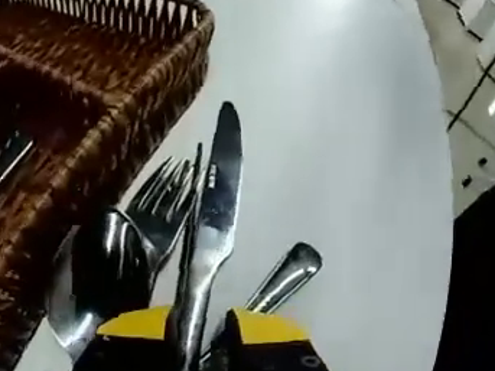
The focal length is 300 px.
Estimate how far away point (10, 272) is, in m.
0.093
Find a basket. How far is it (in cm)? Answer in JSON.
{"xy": [82, 61], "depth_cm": 20.1}
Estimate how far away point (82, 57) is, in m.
0.204
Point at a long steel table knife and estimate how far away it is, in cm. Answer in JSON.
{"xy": [208, 241], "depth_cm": 14.4}
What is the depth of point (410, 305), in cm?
14.5
